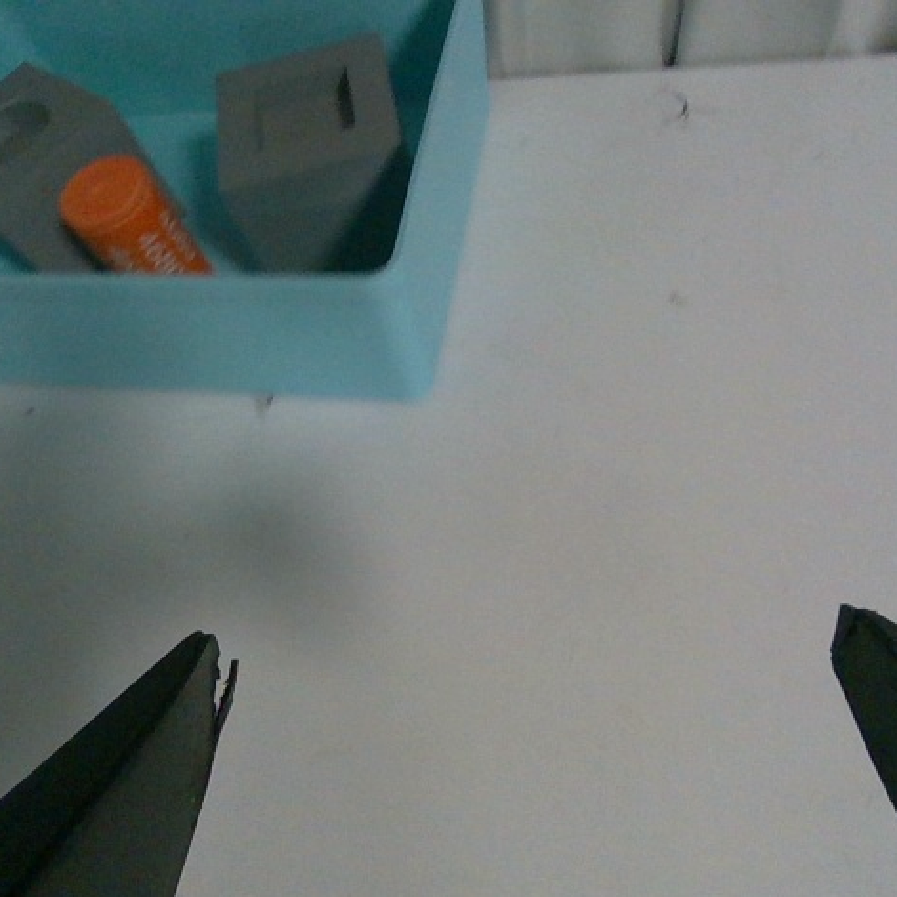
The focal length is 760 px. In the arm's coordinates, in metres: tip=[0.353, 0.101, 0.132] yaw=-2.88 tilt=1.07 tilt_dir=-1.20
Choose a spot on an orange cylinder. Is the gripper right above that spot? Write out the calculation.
Orange cylinder: at (126, 214)
Spot straight below the gripper: (561, 819)
Gap right in the image ~ -0.182 m
Gap up in the image ~ 0.255 m
Image right, in the arm's axes = (cos(yaw), sin(yaw)) = (cos(-2.88), sin(-2.88)) = (-0.966, -0.259)
Image up, in the arm's axes = (-sin(yaw), cos(yaw)) = (0.259, -0.966)
Move = gap right * image right + gap up * image up = -0.182 * (-0.966, -0.259) + 0.255 * (0.259, -0.966) = (0.242, -0.199) m
Target = tip + move = (0.353, 0.101) + (0.242, -0.199) = (0.595, -0.098) m
Distance to move = sqrt(0.242**2 + (-0.199)**2) = 0.313 m
Lined up (within 0.02 m)? 0.313 >= 0.02, so no
